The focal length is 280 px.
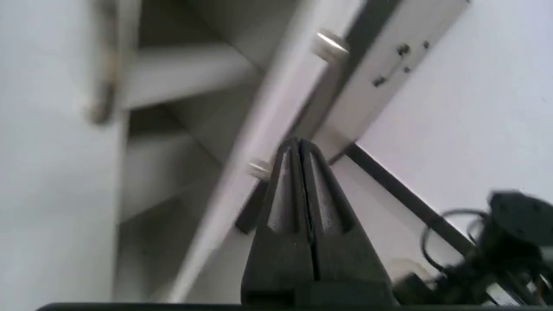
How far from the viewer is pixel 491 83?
98.4cm

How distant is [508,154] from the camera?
3.348ft

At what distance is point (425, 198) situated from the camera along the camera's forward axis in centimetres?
115.0

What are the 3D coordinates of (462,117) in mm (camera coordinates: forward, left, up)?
(1071, -720, 161)

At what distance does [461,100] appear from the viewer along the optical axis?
1050 millimetres

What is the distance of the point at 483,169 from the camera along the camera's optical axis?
1.06 metres

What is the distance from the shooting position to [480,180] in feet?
3.51

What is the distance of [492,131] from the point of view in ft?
3.41

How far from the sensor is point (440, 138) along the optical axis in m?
1.10

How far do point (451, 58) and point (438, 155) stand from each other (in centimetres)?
36.1

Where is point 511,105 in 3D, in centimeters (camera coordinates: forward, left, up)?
(97.4, -82.7, 18.9)

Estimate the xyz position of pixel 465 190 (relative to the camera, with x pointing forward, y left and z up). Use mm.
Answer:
(1102, -750, -122)

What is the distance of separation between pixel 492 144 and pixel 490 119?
0.10 meters

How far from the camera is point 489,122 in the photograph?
3.390ft
